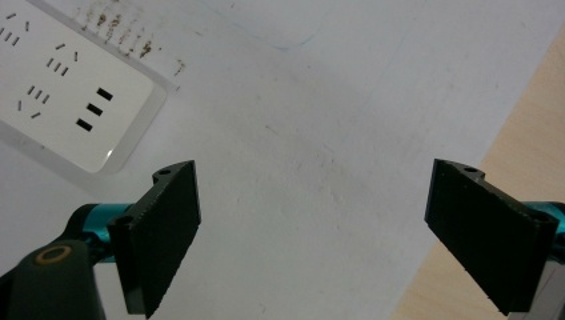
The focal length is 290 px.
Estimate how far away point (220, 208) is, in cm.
25.0
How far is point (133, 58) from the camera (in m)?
0.249
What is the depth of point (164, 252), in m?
0.075
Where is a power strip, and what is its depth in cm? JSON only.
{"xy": [81, 103], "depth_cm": 21.8}
